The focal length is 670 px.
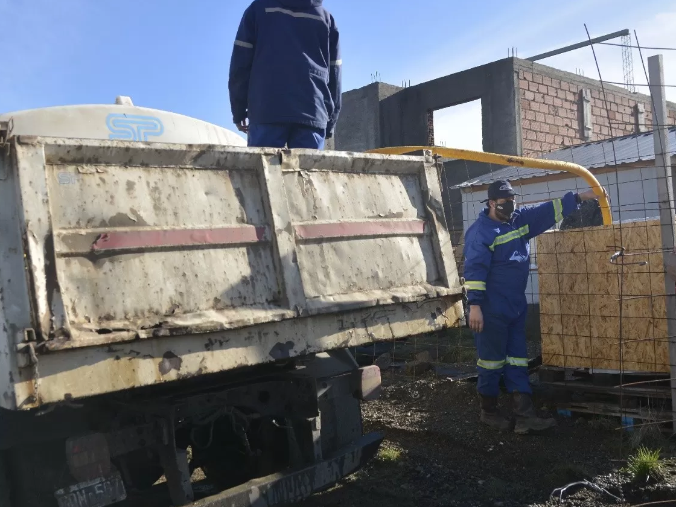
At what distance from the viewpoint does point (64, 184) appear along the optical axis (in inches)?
107

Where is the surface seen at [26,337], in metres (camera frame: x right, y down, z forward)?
(-1.15, 0.31, 2.45)

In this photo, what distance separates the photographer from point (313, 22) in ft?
14.3

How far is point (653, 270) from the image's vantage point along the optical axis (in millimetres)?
5122

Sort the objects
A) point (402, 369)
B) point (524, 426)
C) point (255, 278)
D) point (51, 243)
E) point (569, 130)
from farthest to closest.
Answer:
point (569, 130)
point (402, 369)
point (524, 426)
point (255, 278)
point (51, 243)

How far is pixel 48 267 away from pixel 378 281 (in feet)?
5.78

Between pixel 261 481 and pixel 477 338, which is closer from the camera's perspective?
pixel 261 481

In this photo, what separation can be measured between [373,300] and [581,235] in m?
2.69

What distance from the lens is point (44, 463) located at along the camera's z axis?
3.10 m

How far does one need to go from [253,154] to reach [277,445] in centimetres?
172

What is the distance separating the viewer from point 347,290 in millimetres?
3538

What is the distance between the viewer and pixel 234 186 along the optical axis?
10.8 feet

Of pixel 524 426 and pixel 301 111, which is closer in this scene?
pixel 301 111

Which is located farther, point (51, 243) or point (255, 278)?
point (255, 278)

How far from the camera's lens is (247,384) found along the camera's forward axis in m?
3.48

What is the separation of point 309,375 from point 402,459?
5.65 ft

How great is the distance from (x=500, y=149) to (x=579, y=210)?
1018 cm

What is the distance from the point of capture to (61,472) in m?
3.09

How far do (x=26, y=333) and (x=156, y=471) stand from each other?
4.44 feet

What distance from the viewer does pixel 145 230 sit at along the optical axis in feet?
9.52

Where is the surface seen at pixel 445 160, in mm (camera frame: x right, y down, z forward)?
(2597, -2266, 16370)

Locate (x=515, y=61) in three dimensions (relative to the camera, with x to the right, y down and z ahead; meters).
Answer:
(4.32, -4.69, 16.50)

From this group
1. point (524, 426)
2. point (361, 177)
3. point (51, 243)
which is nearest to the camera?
point (51, 243)
